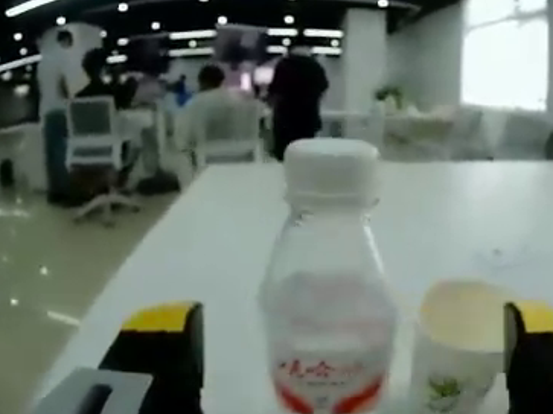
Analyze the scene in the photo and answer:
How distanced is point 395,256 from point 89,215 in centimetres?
320.5

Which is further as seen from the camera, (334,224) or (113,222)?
(113,222)

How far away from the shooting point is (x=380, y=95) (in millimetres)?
3187

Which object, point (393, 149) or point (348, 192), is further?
point (393, 149)

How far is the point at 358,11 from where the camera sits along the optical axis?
478.7 centimetres

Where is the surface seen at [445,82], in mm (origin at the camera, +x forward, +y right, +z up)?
(4216, 2552, 1906)

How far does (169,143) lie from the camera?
3302 millimetres

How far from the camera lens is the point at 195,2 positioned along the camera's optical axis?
469.3 cm

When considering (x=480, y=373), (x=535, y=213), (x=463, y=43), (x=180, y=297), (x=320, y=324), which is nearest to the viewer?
(x=320, y=324)

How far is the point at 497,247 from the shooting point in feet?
1.183

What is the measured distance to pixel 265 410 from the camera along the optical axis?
0.187m

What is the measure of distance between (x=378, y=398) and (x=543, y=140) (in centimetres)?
269.7

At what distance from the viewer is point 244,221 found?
1.661 ft

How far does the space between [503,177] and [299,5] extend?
5479mm

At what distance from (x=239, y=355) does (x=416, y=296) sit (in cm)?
17.9

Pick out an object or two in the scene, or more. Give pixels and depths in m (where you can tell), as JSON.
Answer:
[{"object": "paper cup", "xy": [457, 346], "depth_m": 0.128}, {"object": "water bottle", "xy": [329, 308]}]

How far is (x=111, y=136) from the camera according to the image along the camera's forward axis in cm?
222.1

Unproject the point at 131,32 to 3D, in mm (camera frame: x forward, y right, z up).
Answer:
(4636, -2691, 2825)
